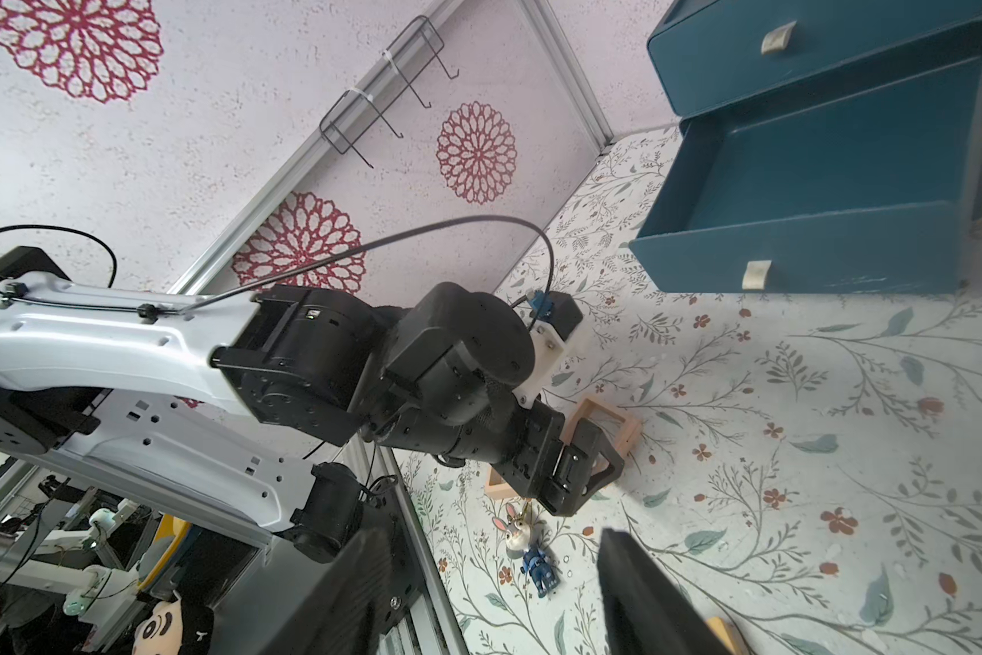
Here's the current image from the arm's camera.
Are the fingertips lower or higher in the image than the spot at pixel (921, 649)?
higher
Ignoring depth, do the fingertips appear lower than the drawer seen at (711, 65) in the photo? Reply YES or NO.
YES
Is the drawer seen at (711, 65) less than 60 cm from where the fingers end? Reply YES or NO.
YES
